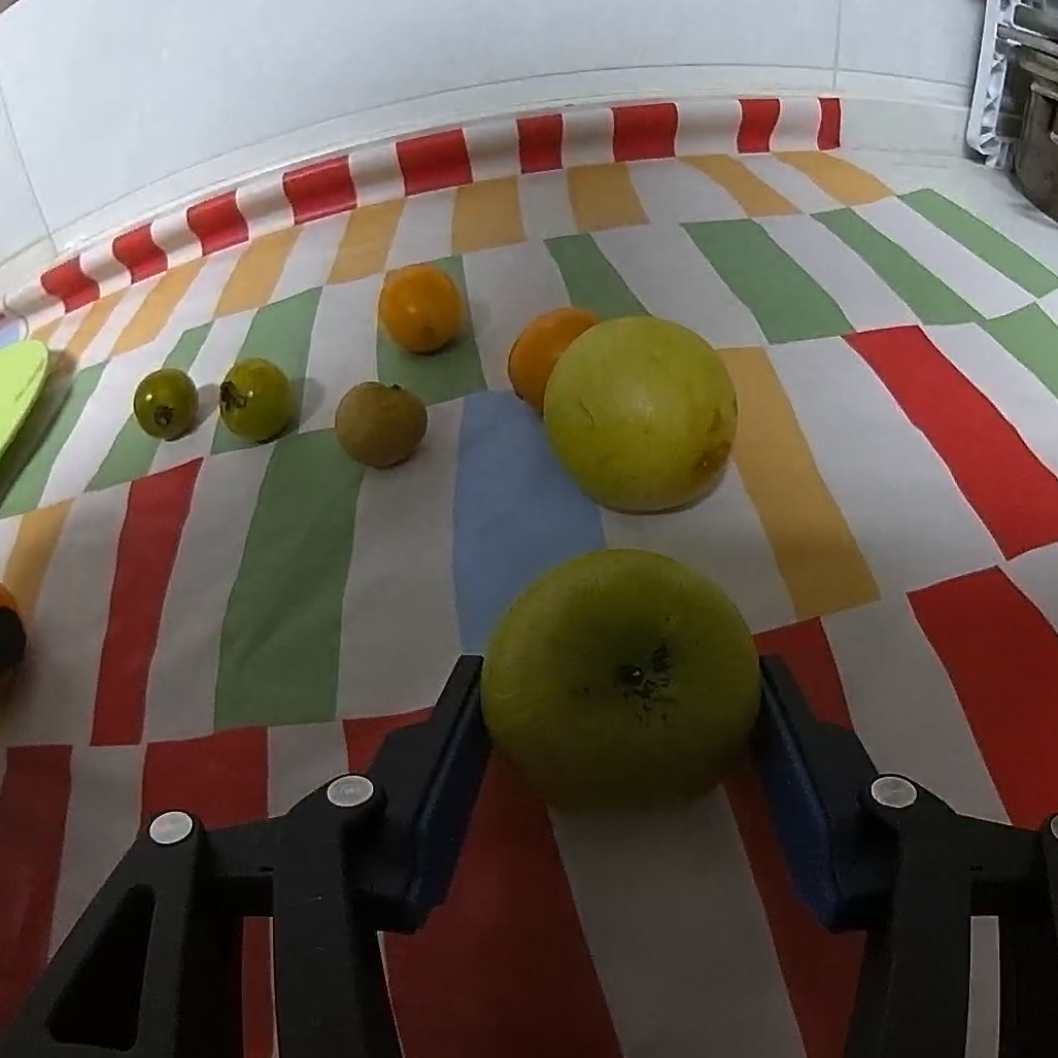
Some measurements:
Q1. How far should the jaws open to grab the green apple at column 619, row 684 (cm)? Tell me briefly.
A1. Close to 4.4 centimeters.

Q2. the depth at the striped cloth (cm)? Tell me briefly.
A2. 15.8 centimeters from the camera.

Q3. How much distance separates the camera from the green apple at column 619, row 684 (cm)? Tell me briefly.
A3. Looks like 9.1 centimeters.

